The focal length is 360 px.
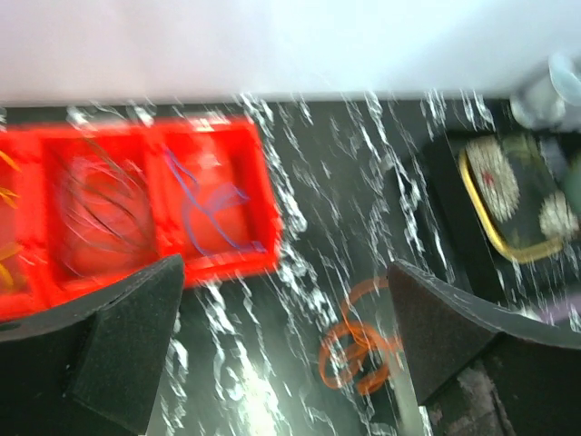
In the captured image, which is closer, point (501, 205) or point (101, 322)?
point (101, 322)

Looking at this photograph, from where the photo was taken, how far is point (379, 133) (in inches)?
23.72

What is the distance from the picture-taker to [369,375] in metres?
0.462

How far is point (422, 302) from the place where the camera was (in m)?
0.111

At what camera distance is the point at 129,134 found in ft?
1.268

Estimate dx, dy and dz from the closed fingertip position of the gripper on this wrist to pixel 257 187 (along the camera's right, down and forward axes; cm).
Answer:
(-4.0, -6.1, 28.8)

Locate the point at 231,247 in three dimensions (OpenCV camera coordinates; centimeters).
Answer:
(-7.8, 3.4, 45.6)

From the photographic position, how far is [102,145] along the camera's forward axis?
0.391m

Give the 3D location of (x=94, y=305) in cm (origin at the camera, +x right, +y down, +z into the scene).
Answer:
(-5.0, 2.2, 9.0)

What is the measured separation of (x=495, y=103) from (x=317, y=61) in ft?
1.485

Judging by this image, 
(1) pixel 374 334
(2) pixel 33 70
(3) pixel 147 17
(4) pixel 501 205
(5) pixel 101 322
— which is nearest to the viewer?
(5) pixel 101 322

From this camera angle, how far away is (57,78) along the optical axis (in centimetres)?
41.1

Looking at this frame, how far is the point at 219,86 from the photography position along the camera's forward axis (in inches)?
19.52

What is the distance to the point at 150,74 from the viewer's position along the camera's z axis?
17.37 inches

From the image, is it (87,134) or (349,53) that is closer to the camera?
(87,134)

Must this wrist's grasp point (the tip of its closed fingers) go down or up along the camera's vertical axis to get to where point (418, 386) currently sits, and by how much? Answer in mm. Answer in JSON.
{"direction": "down", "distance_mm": 34}

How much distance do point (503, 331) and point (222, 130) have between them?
393mm

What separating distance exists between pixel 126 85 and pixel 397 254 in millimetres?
442

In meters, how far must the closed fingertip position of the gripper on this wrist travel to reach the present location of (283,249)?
0.334

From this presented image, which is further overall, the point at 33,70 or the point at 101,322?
the point at 33,70

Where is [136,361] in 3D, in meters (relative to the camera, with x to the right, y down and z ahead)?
(-0.046, 0.041, 0.104)

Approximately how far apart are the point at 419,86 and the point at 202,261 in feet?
1.599

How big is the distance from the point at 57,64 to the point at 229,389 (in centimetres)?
41.6

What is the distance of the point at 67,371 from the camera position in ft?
0.236

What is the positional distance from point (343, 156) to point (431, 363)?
1.589 ft

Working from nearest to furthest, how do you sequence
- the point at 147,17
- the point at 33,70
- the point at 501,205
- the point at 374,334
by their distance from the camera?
the point at 147,17, the point at 33,70, the point at 374,334, the point at 501,205

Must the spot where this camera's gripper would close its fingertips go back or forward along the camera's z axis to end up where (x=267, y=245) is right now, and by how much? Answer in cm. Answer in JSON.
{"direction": "forward", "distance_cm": 28.3}
